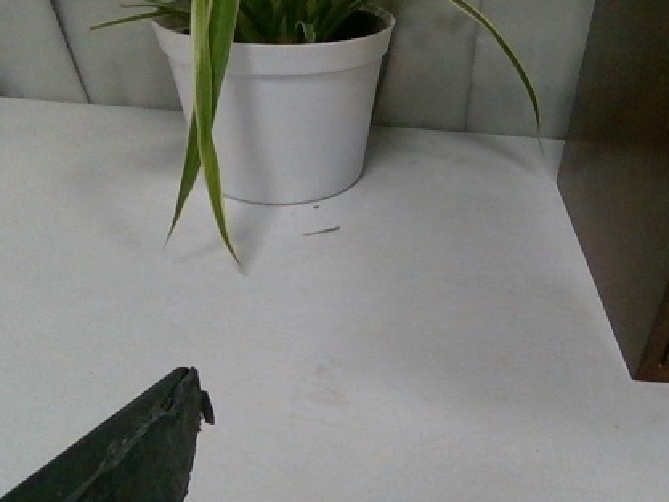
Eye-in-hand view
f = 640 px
Question: What's the z-distance of the pot at (281,105) from the camera? [millimeters] Roughly is fine.
Answer: 456 millimeters or so.

Question: What's the z-distance of the spot at (95,93) from the camera? [millimeters] Roughly is fine.
Answer: 691 millimeters or so.

Question: What's the z-distance of the spot at (108,231) from the camera? [millimeters] Roughly is fine.
Answer: 485 millimeters or so.

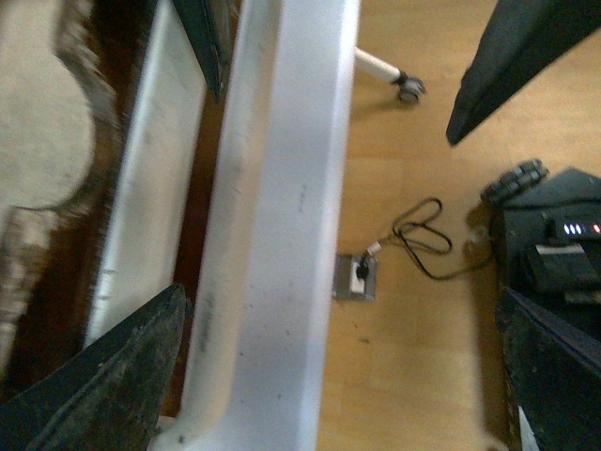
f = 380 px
Question: What's the z-distance of the grey socket plate at (357,278) from the camera? [millimeters] Roughly is fine.
Answer: 998 millimeters or so.

Question: What's the z-distance of the spot at (500,175) from the camera? [millimeters] Roughly is fine.
Answer: 949 millimeters or so.

Question: What's the z-distance of the caster at (406,86) from the camera? [millimeters] Roughly is fine.
Answer: 1048 millimeters or so.

